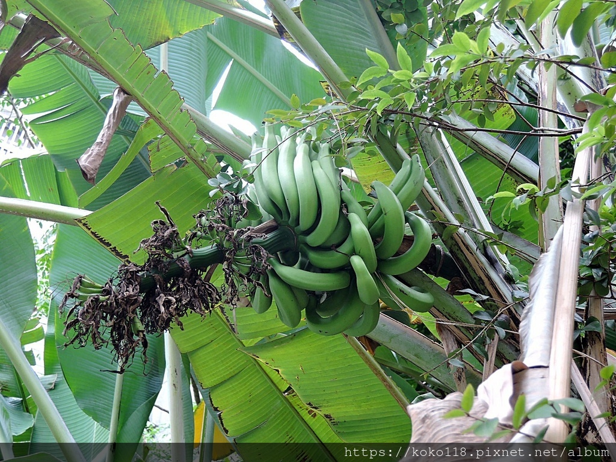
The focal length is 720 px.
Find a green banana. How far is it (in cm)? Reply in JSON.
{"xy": [289, 175], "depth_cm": 133.8}
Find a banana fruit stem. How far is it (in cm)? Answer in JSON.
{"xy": [218, 254], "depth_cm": 123.6}
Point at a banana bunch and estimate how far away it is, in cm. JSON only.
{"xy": [335, 239], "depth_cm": 133.2}
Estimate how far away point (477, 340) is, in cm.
145.8
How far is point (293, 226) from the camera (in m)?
1.345
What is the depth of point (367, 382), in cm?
189.4
